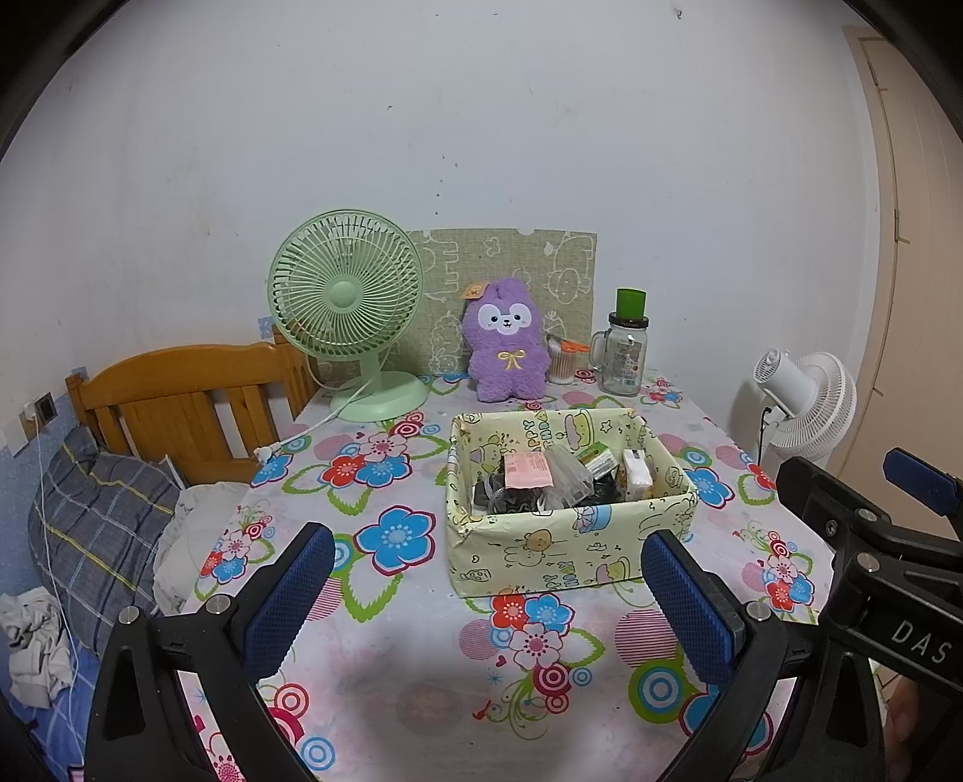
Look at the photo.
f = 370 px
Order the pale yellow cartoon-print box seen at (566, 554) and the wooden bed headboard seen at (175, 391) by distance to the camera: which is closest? The pale yellow cartoon-print box.
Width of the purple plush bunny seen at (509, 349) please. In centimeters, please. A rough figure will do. Approximately 12 cm.
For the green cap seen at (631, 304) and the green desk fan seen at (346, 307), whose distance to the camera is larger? The green cap.
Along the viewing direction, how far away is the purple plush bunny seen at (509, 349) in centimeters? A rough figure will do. Approximately 60 cm.
